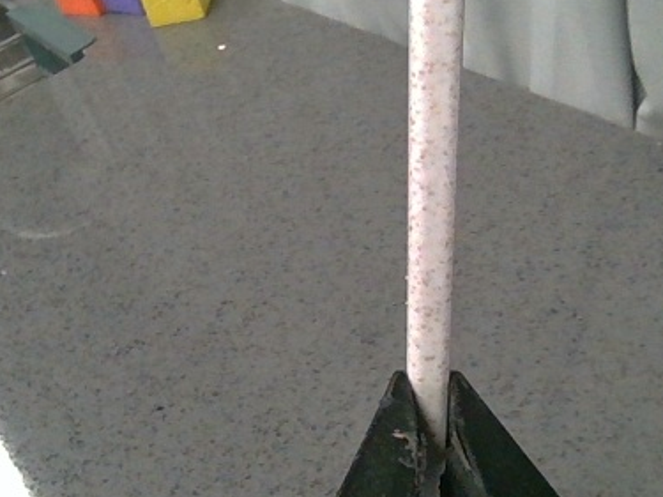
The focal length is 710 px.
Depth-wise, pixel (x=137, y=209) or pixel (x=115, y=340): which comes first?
pixel (x=115, y=340)
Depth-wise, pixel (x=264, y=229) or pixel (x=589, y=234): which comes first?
pixel (x=589, y=234)
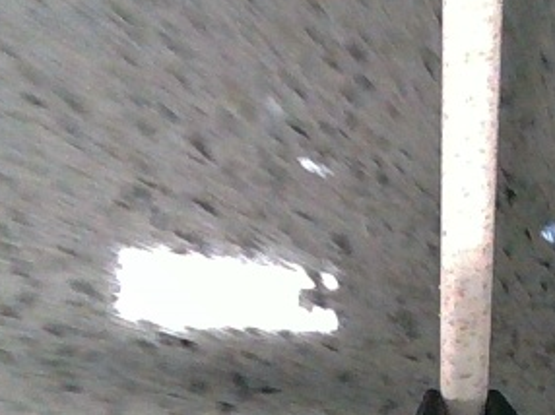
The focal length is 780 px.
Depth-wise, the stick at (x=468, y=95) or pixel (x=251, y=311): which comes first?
the stick at (x=468, y=95)
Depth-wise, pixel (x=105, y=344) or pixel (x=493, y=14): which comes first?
pixel (x=493, y=14)
